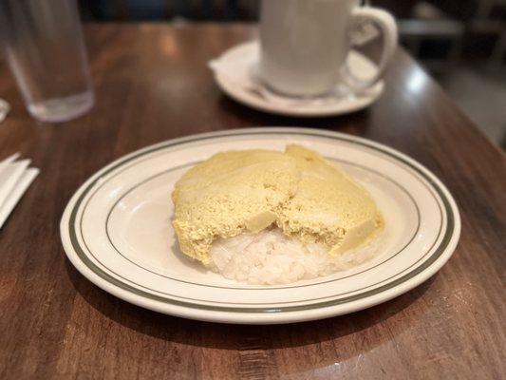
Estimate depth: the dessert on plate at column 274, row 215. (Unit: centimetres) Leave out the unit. 39.3
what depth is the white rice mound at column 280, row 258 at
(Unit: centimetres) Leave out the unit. 38.9
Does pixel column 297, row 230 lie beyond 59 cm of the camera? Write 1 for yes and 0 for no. 0
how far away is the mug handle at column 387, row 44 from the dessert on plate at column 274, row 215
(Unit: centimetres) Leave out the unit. 25.2
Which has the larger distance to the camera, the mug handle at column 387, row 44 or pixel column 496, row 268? mug handle at column 387, row 44
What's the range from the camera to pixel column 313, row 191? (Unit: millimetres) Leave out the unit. 408
